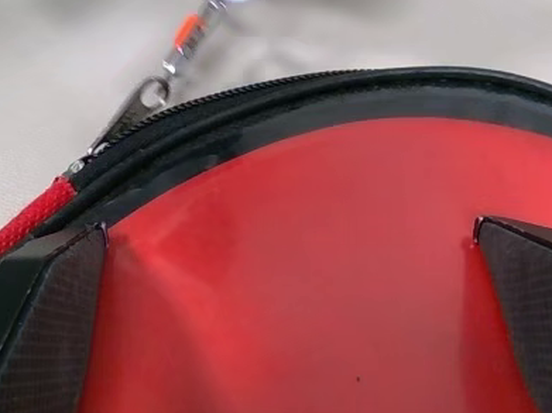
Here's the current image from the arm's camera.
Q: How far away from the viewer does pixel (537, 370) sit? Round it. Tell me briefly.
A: Around 9 centimetres.
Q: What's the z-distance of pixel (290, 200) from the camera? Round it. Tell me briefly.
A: Estimated at 11 centimetres.
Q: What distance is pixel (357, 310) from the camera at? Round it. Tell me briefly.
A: About 10 centimetres from the camera.
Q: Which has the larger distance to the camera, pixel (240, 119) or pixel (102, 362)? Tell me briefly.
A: Pixel (240, 119) is deeper.
